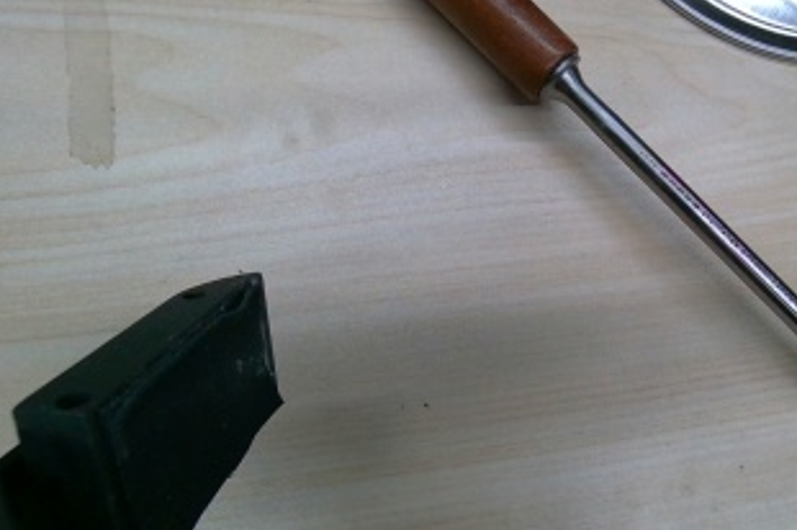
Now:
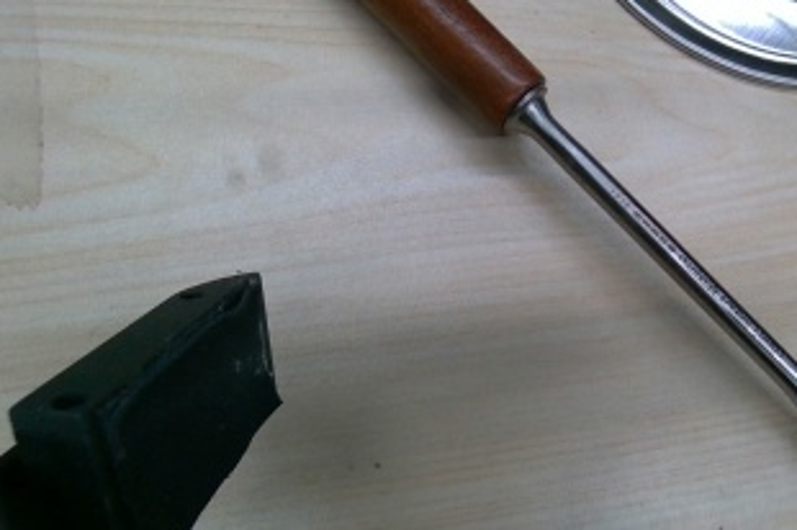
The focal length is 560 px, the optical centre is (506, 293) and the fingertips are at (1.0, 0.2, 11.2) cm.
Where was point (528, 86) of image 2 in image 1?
[563, 54]
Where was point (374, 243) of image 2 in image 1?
[417, 201]
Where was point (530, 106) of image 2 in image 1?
[565, 74]
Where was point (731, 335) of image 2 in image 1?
[753, 288]
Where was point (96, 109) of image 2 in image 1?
[161, 77]
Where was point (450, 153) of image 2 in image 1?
[487, 119]
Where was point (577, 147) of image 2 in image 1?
[609, 114]
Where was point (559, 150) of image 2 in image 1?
[592, 116]
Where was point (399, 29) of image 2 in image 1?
[442, 3]
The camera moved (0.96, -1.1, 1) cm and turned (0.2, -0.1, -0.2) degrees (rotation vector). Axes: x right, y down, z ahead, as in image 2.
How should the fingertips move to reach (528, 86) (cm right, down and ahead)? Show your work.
In image 1: (563, 54)
Lens distortion: small
Without the rotation = (563, 54) rotated by (-0.2, 0.1, 0.2) degrees = (565, 56)
Shift in x = 565 − 528 = 37 px
Pixels from centre = 565 − 506 = 59 px
Depth = (focal length × move right − pixels from centre × move ahead) / shift = (560 × 0.96 − 59 × 1) / 37 = (537.6 − 59) / 37 = 478.6 / 37 = 12.9 cm
Right of the camera = (x − centre x) × depth / focal length = (528 − 506) × 12.9 / 560 = 0.5 cm
Down from the camera = (y − centre y) × depth / focal length = (86 − 293) × 12.9 / 560 = -4.8 cm
Offset = (right, down, depth) − fingertips = (0.5, -4.8, 12.9) − (1.0, 0.2, 11.2) = (-0.5, -5.0, 1.7) cm
Between the fingers? no
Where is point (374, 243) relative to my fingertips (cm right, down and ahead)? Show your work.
In image 1: (417, 201)
Lens distortion: small
Without the rotation = (417, 201) rotated by (-0.2, 0.1, 0.2) degrees = (418, 203)
Shift in x = 418 − 374 = 44 px
Pixels from centre = 418 − 506 = -88 px
Depth = (focal length × move right − pixels from centre × move ahead) / shift = (560 × 0.96 − (-88) × 1) / 44 = (537.6 − (-88)) / 44 = 625.6 / 44 = 14.2 cm
Right of the camera = (x − centre x) × depth / focal length = (374 − 506) × 14.2 / 560 = -3.3 cm
Down from the camera = (y − centre y) × depth / focal length = (243 − 293) × 14.2 / 560 = -1.3 cm
Offset = (right, down, depth) − fingertips = (-3.3, -1.3, 14.2) − (1.0, 0.2, 11.2) = (-4.3, -1.5, 3.0) cm
Between the fingers? no
